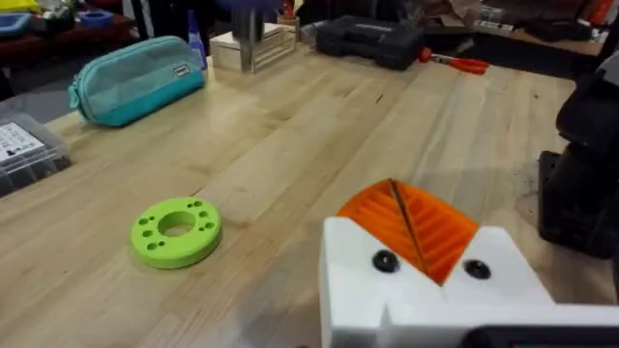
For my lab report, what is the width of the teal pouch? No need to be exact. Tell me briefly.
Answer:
106 mm
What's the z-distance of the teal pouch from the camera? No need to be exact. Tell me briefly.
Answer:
About 573 mm from the camera.
